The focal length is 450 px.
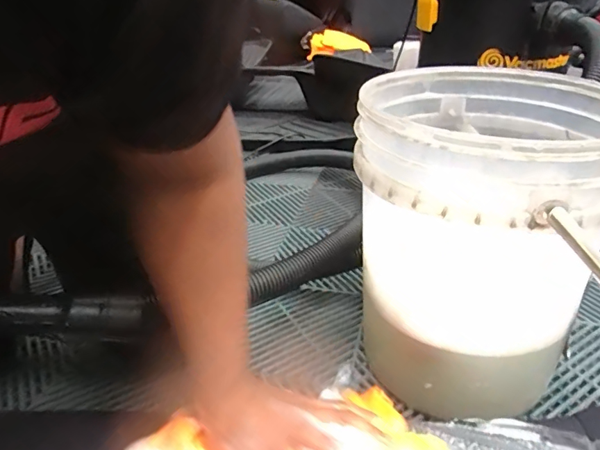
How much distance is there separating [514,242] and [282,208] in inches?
29.17

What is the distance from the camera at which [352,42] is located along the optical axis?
2022mm

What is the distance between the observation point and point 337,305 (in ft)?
2.525

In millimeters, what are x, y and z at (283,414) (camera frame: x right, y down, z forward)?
(-15, 183, 438)

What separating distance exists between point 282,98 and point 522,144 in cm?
173.5

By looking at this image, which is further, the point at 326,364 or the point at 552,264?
the point at 326,364

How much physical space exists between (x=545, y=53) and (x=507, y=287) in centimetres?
60.0

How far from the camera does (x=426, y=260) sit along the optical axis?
48.9 centimetres

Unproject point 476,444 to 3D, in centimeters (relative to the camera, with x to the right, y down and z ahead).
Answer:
(17.9, 22.3, 44.4)

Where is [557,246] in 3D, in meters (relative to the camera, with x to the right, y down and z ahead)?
(0.230, 0.020, 0.385)

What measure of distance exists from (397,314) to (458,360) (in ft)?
0.277

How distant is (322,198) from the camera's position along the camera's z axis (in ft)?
3.664

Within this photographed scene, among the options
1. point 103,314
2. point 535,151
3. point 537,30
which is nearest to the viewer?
point 535,151

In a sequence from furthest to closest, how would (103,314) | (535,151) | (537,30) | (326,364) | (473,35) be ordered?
(473,35) → (537,30) → (326,364) → (103,314) → (535,151)

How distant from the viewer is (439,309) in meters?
0.484

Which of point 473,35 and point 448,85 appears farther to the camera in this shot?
point 473,35

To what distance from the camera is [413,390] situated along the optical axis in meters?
0.553

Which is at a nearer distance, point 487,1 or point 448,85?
point 448,85

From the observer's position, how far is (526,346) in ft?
1.511

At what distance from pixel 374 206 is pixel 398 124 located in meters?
0.162

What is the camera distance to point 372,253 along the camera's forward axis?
55.7 centimetres

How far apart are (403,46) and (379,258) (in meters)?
0.778

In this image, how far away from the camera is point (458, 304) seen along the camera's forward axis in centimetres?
46.7
